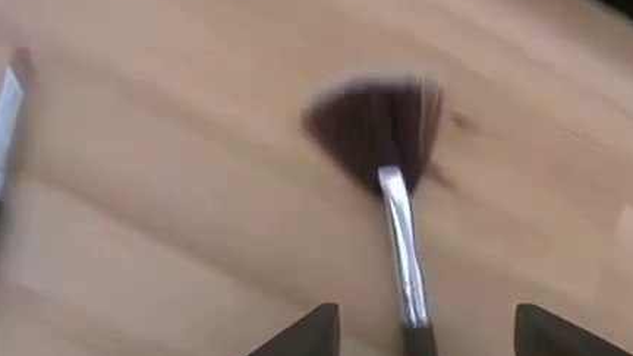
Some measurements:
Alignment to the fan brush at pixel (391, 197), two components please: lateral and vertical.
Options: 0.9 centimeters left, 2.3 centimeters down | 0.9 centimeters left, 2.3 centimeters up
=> 0.9 centimeters left, 2.3 centimeters up
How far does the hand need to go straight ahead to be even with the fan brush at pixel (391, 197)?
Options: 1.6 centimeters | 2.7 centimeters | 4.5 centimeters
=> 2.7 centimeters
